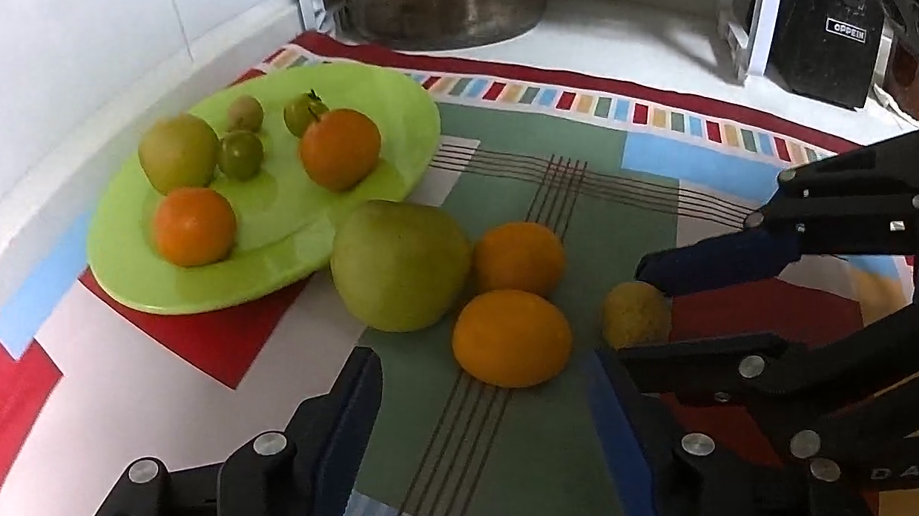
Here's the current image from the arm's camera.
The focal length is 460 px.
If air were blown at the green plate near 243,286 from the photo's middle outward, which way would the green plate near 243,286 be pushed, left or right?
left
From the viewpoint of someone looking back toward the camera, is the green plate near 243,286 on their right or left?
right
